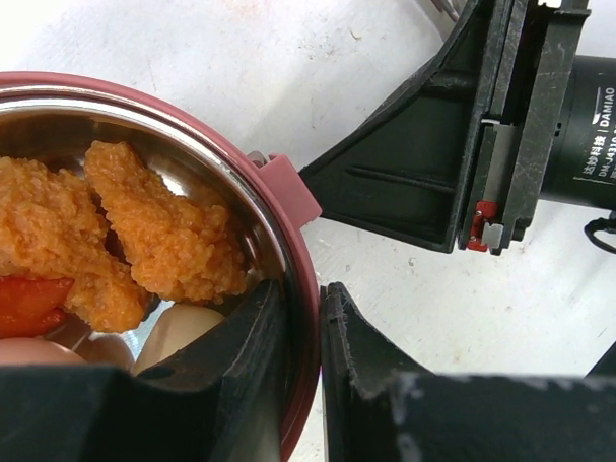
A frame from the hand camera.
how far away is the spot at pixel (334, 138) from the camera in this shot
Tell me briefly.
I'd estimate 0.290 meters.
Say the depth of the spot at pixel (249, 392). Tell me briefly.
It's roughly 0.073 meters from the lens.
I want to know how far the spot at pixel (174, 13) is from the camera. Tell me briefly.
It's about 0.267 meters away.
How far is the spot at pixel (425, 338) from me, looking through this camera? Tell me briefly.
About 0.313 meters from the camera.
